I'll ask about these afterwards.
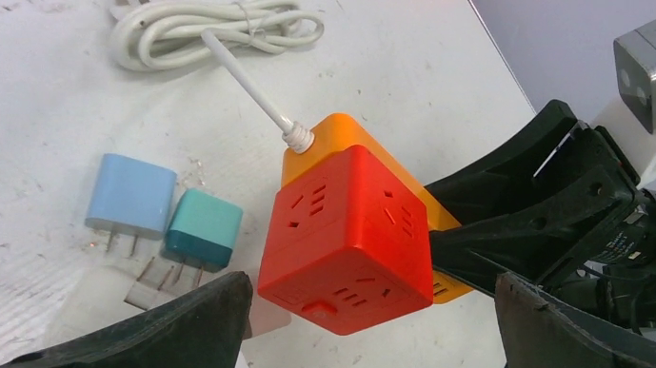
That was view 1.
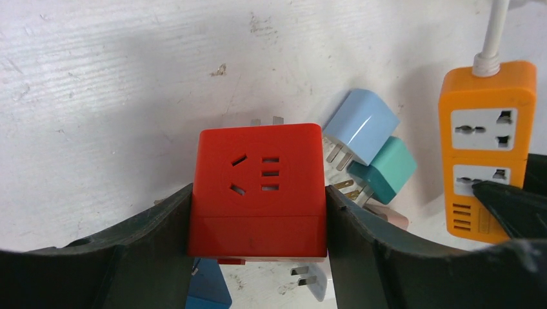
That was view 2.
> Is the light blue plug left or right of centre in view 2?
Right.
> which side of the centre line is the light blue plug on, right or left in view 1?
Left.
